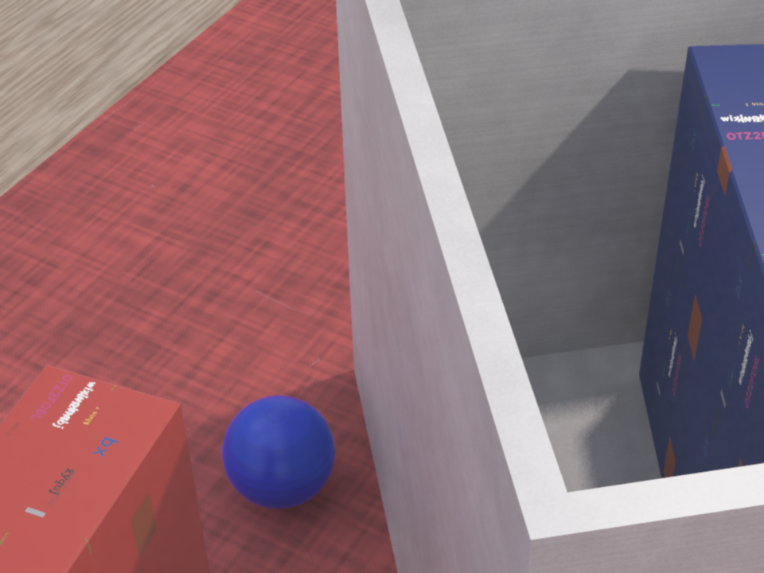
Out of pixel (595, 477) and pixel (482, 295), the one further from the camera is pixel (595, 477).
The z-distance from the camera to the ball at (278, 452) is 51cm.
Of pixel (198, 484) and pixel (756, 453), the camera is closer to pixel (756, 453).
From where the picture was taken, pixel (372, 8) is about 39cm away.
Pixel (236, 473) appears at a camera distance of 52cm.
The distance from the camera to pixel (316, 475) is 52cm.
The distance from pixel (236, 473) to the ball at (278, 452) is 2cm.
